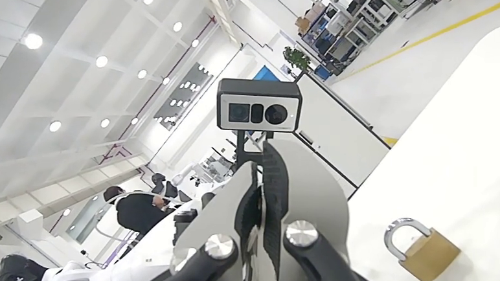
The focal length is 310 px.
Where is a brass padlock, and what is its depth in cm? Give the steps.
Pixel: (429, 256)
Opposite edges: (403, 266), (432, 229)
Size in pixels = sqrt((432 - 403)**2 + (266 - 229)**2) = 47 px
True size ~ 4.2 cm
Depth = focal length * true size / size in pixels = 310 * 4.2 / 47 = 27.7 cm
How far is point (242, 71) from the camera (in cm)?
638.4
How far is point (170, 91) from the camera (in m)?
6.500
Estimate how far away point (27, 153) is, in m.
4.837
